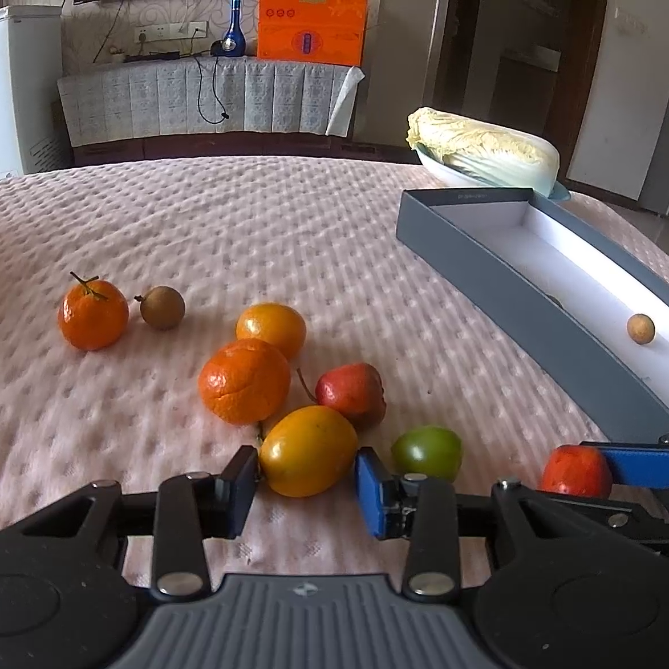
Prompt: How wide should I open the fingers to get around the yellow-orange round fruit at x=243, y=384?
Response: 1.5 in

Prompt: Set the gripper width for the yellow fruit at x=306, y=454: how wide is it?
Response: 1.5 in

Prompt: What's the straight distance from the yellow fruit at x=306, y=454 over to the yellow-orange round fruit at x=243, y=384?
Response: 1.7 in

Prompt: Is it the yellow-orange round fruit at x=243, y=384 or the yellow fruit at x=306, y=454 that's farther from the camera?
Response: the yellow-orange round fruit

